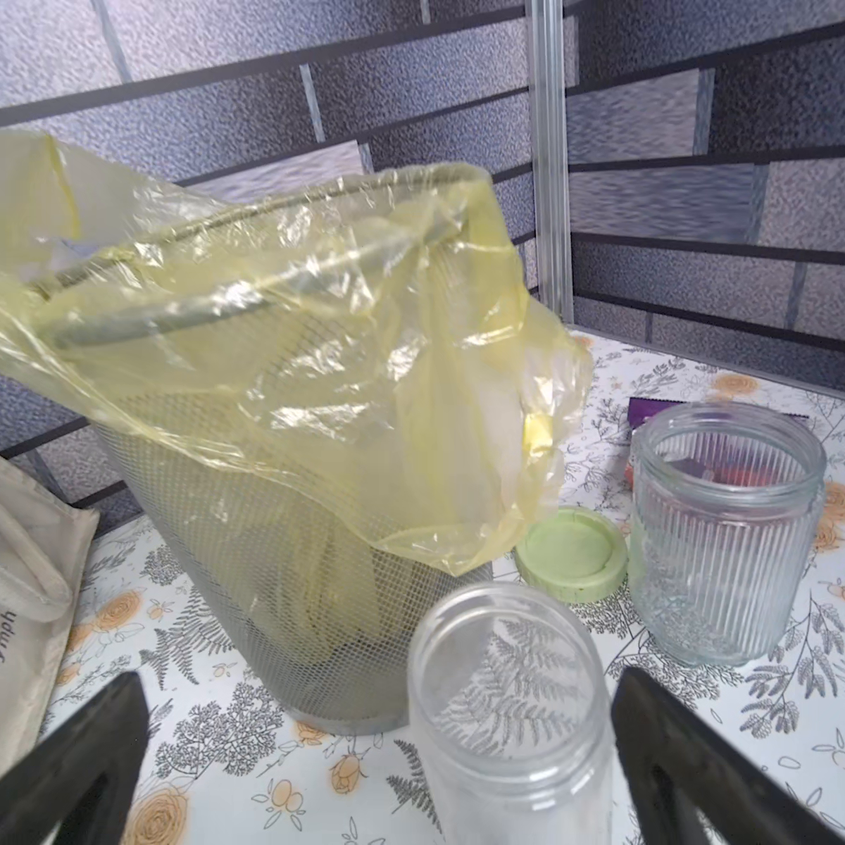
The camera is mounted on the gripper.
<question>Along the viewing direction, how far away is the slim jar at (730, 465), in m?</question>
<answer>0.259 m</answer>
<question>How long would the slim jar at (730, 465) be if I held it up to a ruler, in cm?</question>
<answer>13.5 cm</answer>
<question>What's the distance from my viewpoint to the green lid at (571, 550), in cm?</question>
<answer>36.3 cm</answer>
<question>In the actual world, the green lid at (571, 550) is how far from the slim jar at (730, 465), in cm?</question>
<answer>13.3 cm</answer>
